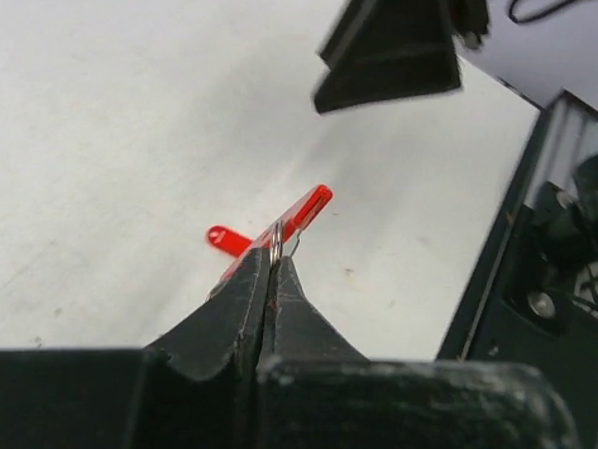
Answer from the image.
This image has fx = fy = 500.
the spot at (348, 309) distance from viewpoint ... 44.7 cm.
camera depth of the spot at (433, 233) ... 52.4 cm.
the spot at (9, 342) distance to camera ... 34.6 cm.
closer to camera (the spot at (422, 318) vs the spot at (553, 208)) ... The spot at (422, 318).
viewer distance to the spot at (440, 233) ... 52.8 cm.
the spot at (79, 343) range from camera ... 36.0 cm.
